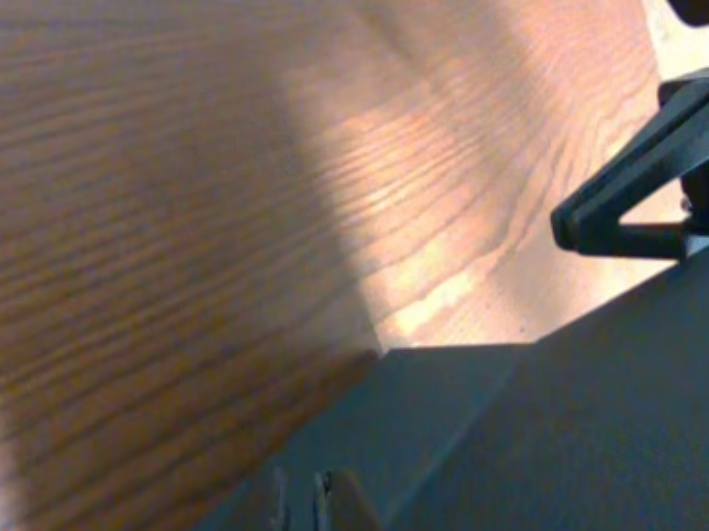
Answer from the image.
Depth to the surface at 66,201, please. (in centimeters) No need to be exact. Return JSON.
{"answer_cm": 21}

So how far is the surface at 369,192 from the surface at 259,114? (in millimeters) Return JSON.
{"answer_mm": 80}

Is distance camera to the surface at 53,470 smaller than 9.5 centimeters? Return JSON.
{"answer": false}

